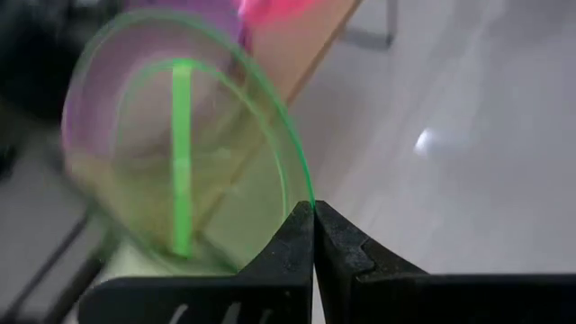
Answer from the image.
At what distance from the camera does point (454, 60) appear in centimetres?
42.0 centimeters
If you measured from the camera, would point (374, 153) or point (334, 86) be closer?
point (374, 153)
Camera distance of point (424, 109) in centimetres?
39.9 centimeters
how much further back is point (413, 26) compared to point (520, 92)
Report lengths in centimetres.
9.5 centimeters
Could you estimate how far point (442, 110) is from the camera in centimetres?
39.1 centimeters
